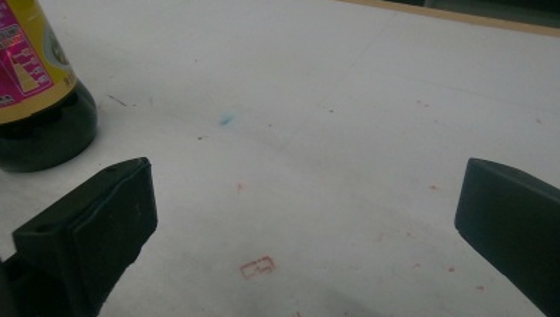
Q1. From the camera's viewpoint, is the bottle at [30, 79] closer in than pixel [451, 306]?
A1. no

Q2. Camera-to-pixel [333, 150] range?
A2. Its depth is about 7.4 in.

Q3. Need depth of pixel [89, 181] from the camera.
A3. About 2.8 in from the camera.

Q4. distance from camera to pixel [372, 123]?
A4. Around 8.2 in.

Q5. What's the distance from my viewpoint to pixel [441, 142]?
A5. I'd say 7.7 in.

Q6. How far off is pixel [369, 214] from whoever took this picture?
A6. The depth is 6.1 in.

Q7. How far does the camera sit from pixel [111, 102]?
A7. About 8.8 in from the camera.

